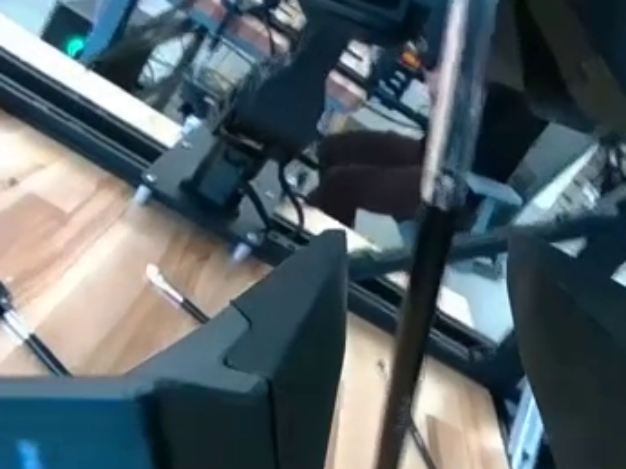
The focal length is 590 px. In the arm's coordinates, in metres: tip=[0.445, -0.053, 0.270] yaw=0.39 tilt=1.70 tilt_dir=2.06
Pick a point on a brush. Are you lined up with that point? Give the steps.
Brush: at (440, 174)
Where the gripper would land if it went straight down: (440, 264)
Error right in the picture ≈ -0.013 m
Error up in the picture ≈ -0.015 m, after correcting for the viewing angle (in raw pixels, the point is above the landing spot)
Picture right, in the arm's axes = (cos(yaw), sin(yaw)) = (cos(0.39), sin(0.39)) = (0.925, 0.380)
Picture up, in the arm's axes = (-sin(yaw), cos(yaw)) = (-0.380, 0.925)
Move = error right × picture right + error up × picture up = -0.013 × (0.925, 0.380) + (-0.015) × (-0.380, 0.925) = (-0.006, -0.019) m
New position = tip + move = (0.445, -0.053) + (-0.006, -0.019) = (0.439, -0.072) m
Distance to move = √((-0.006)² + (-0.019)²) = 0.01992 m
Lined up (within 0.02 m)? 0.01992 < 0.02, so yes
